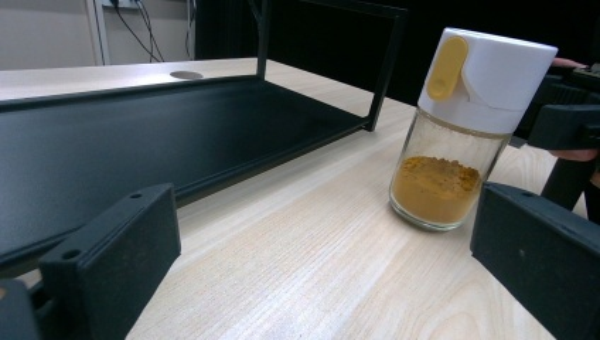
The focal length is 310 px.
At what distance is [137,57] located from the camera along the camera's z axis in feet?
5.05

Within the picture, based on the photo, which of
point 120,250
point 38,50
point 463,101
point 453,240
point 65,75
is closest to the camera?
point 120,250

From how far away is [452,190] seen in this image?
216 mm

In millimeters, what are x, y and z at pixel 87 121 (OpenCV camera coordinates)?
(-212, -49, 303)

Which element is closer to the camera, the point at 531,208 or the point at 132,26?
the point at 531,208

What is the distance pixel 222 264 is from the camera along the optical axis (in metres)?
0.19

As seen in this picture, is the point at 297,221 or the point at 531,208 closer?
the point at 531,208

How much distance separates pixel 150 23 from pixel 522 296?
1806 mm

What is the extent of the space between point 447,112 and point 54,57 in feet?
5.32

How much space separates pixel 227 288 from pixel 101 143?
0.619ft

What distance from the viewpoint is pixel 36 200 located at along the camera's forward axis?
200mm

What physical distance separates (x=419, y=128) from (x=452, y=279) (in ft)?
0.35

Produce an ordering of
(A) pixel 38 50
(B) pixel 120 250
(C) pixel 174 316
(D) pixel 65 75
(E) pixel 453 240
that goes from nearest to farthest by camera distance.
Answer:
1. (B) pixel 120 250
2. (C) pixel 174 316
3. (E) pixel 453 240
4. (D) pixel 65 75
5. (A) pixel 38 50

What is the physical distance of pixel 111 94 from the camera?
1.181 ft

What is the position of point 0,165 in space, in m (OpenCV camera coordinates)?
(-0.220, -0.004, 0.224)

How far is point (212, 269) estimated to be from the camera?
7.21 inches

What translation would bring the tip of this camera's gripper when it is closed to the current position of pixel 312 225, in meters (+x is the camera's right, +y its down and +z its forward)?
(-0.001, 0.034, 0.118)

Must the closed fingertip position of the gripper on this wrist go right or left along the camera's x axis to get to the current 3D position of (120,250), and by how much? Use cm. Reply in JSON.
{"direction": "left", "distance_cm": 4.7}

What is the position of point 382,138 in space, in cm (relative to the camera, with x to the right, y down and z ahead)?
(10.9, -4.2, 40.5)

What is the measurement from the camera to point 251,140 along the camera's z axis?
12.66 inches

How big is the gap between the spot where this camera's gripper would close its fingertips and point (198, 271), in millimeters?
110

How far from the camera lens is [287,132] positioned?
0.36 meters

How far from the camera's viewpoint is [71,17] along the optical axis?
127.2 cm

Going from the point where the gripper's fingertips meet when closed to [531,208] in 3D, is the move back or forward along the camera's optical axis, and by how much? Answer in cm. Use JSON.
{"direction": "back", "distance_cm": 3.5}

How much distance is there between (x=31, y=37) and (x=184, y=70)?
1130 mm

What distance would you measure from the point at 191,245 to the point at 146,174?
0.272 ft

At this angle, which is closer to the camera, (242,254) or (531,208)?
(531,208)
